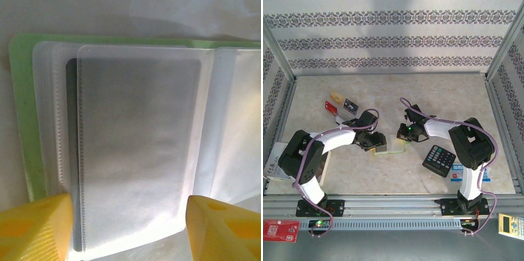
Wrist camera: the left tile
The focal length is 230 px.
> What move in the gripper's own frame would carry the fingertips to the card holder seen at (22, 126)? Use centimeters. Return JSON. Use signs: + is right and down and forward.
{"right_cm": -4.0, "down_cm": -3.3, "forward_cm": 0.6}
